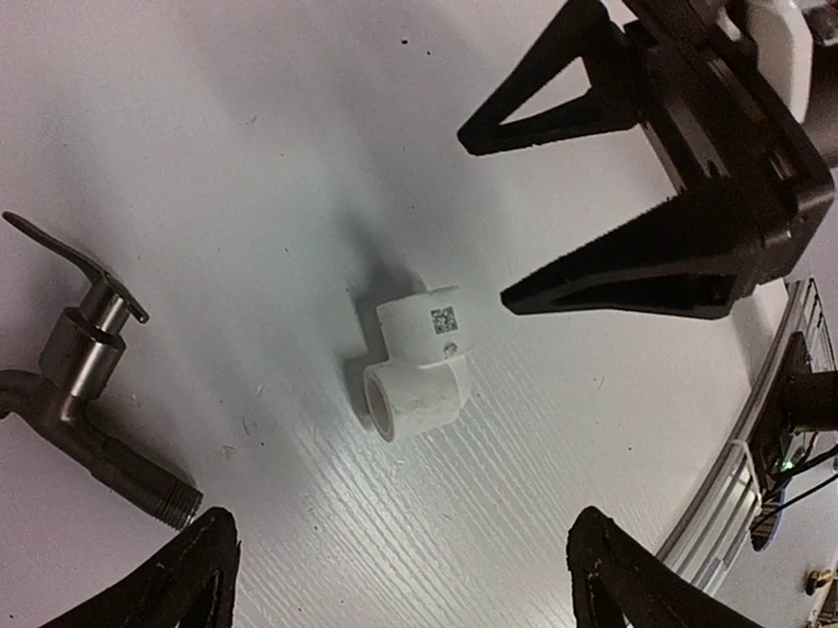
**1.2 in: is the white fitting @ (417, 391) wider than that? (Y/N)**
Y

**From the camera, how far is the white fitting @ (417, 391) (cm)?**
about 17.3 cm

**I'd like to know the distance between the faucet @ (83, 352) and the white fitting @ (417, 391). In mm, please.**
about 128 mm

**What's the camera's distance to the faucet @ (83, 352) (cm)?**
about 13.0 cm

